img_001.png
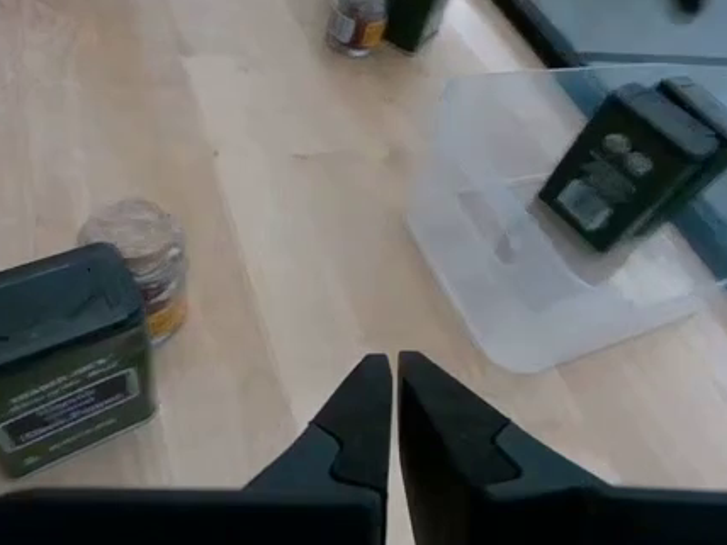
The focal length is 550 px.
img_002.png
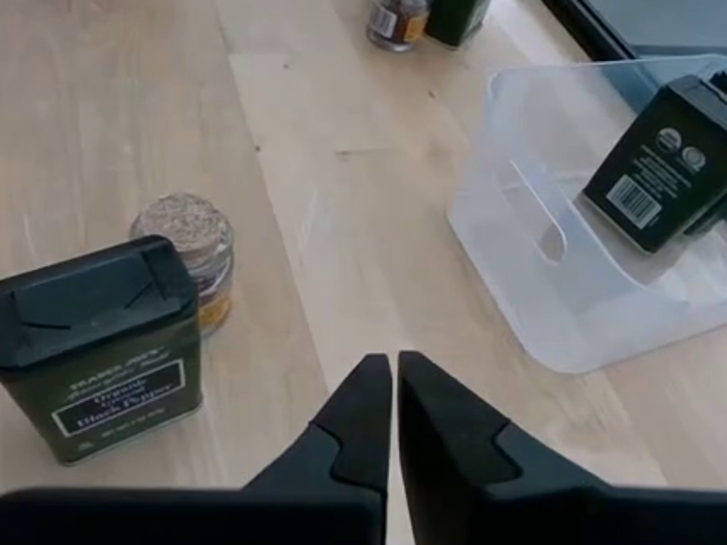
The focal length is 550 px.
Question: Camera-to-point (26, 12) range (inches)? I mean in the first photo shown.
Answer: 13.5 inches.

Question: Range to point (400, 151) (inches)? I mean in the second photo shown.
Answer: The depth is 13.6 inches.

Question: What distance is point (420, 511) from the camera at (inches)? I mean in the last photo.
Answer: Around 3.2 inches.

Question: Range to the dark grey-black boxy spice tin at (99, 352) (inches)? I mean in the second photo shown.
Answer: Around 6.0 inches.

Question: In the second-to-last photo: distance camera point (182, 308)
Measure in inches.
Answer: It's 9.4 inches away.

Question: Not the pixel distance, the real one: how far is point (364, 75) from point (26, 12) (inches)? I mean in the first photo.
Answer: Approximately 8.9 inches.

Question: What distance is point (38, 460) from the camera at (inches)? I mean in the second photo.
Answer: About 7.8 inches from the camera.

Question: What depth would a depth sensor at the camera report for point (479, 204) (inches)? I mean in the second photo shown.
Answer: Around 11.8 inches.

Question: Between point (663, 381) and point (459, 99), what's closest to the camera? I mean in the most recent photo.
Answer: It's point (663, 381).

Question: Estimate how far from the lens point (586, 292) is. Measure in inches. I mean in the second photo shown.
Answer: Approximately 9.6 inches.

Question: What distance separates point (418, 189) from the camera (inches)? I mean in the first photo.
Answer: It's 12.5 inches away.

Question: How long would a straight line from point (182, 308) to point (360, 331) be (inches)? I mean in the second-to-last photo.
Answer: About 3.4 inches apart.

